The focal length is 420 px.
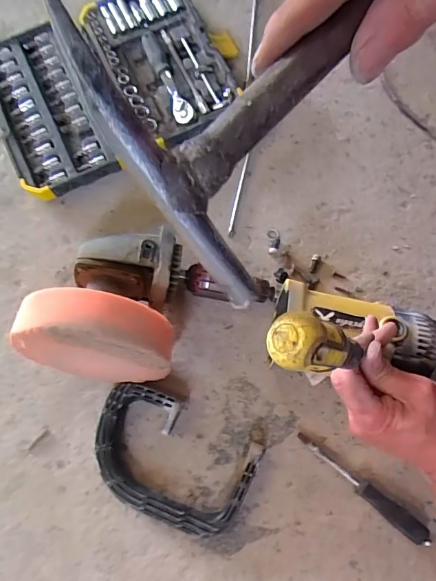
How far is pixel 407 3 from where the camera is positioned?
0.192 meters

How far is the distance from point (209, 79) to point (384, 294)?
1.189 feet

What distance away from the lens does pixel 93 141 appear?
22.61 inches

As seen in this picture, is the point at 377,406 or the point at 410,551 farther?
the point at 410,551

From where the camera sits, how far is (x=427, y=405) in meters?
0.305

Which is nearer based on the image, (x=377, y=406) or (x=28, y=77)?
(x=377, y=406)

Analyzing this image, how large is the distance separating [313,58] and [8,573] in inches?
21.33

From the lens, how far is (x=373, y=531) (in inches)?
16.43

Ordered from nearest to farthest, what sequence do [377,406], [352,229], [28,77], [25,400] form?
[377,406], [25,400], [352,229], [28,77]

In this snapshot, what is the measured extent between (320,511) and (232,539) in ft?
0.330

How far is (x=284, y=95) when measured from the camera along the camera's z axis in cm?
20.3

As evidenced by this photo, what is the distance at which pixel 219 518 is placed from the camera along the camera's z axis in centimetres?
41.1

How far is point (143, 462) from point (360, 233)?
387 mm

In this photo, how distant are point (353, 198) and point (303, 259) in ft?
0.357

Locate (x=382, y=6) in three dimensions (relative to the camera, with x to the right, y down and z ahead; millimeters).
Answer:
(73, -122, 196)

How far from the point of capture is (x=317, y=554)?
0.412 meters

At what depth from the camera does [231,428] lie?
0.464m

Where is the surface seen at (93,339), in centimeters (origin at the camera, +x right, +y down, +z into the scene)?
(-10.5, 4.5, 36.3)

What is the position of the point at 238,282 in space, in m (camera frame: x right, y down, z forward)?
(0.012, -0.002, 0.230)

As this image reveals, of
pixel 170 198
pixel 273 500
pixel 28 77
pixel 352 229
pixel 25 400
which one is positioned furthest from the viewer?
pixel 28 77

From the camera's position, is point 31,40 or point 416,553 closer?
point 416,553

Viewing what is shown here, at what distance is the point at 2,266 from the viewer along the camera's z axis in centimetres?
55.0

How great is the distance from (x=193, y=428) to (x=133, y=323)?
16.2 cm
